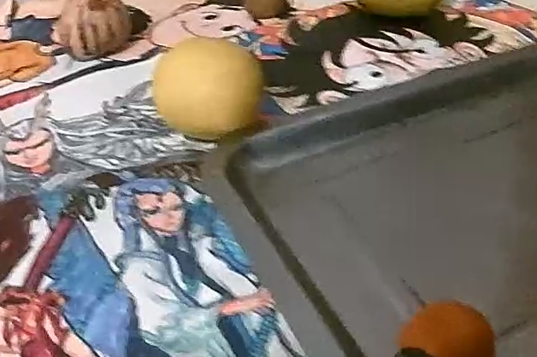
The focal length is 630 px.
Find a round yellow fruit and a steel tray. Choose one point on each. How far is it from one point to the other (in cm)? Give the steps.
Round yellow fruit: at (210, 83), depth ≈ 31.6 cm
Steel tray: at (438, 187), depth ≈ 28.8 cm
Offset across the image ≈ 12.1 cm
Depth offset = 31.6 - 28.8 = 2.8 cm
Total distance = sqrt(offset across the image^2 + depth offset^2) = sqrt(12.1^2 + 2.8^2) = 12.4 cm
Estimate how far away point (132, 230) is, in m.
0.29
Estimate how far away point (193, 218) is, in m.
0.29
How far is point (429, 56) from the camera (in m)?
0.39
